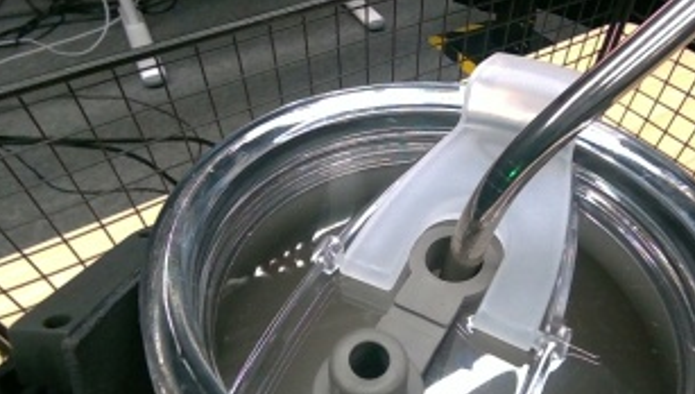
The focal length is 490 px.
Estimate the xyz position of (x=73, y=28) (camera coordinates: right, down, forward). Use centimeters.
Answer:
(-90.4, -55.9, 173.1)

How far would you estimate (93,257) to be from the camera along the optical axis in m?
0.308

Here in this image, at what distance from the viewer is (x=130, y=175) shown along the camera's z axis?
1259mm

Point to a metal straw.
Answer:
[591,89]

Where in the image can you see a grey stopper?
[367, 383]

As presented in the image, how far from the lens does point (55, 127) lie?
1418 mm

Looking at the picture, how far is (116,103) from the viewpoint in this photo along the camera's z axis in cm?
148.1

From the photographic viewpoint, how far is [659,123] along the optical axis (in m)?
0.372

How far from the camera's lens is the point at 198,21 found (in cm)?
177.5

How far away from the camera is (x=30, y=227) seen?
1156mm

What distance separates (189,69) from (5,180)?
0.592m

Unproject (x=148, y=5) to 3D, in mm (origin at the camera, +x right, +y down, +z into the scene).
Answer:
(-709, -686, 1853)

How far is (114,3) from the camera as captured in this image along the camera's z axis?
5.904ft
